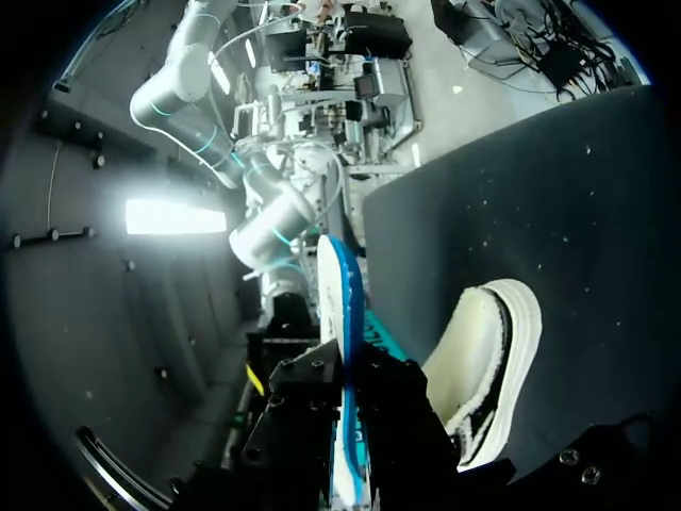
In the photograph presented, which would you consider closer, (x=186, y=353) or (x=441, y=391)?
(x=441, y=391)

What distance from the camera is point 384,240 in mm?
548

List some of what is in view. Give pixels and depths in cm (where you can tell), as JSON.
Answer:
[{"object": "shoe", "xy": [492, 367], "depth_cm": 12.6}, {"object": "insole", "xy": [343, 320]}]

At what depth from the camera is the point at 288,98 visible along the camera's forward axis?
1.57 m

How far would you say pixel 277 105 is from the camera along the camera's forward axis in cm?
141.7

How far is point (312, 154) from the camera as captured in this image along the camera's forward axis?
412.6 centimetres

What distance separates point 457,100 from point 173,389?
4.20m

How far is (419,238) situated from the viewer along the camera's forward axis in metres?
0.36

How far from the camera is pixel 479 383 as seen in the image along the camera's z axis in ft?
0.43

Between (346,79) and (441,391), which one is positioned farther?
(346,79)

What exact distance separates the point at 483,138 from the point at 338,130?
3.68 metres

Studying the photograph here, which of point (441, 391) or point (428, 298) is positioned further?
point (428, 298)

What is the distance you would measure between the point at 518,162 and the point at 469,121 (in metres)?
1.20

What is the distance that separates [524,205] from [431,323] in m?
0.25

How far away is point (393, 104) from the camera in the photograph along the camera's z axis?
1587mm

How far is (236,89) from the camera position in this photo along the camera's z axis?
3460 millimetres

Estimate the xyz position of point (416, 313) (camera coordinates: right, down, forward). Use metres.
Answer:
(0.132, 0.097, 0.402)

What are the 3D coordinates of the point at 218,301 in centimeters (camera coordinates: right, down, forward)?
(-247.0, 77.0, 381.2)
